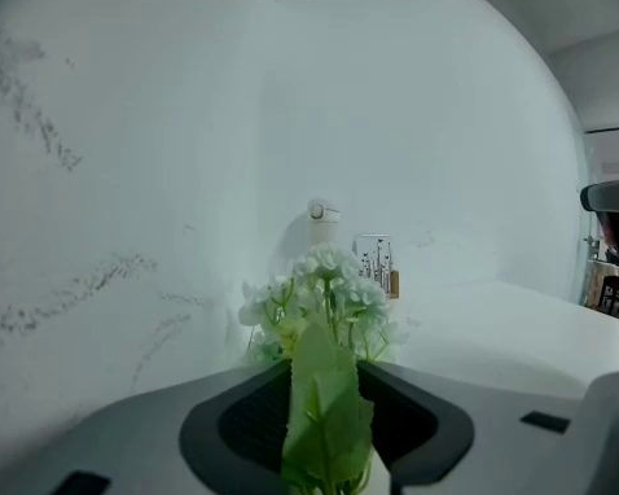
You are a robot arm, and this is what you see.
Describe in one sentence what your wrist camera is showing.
A bunch of pale flowers with green leaves is right in front of a dark gripper, with a white surface and scuffed white walls behind it.

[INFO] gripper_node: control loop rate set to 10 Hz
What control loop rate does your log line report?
The log line reports a control loop rate of 10 Hz.

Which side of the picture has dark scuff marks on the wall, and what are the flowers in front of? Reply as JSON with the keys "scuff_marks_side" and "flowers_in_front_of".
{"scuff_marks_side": "left", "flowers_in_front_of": "white wall"}

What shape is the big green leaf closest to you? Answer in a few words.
Long, tapering to a point

Depth to the flowers @ (x=328, y=424), please. Use centimeters. A rough figure will do. Tell me briefly.
Approximately 7 cm.

